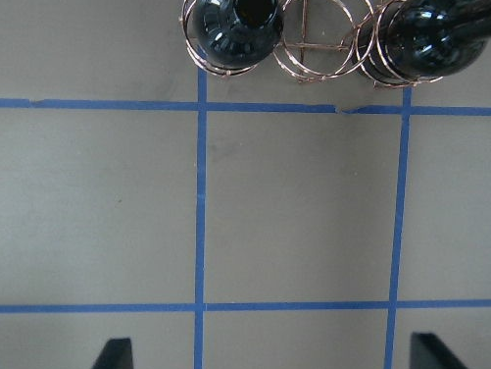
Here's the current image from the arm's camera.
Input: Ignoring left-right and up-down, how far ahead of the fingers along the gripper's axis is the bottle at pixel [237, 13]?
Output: Around 0.111 m to go.
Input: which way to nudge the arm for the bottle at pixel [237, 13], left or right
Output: Left, that's it.
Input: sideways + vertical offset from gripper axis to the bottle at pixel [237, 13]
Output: The gripper should go 0.010 m to the left and 0.142 m up.
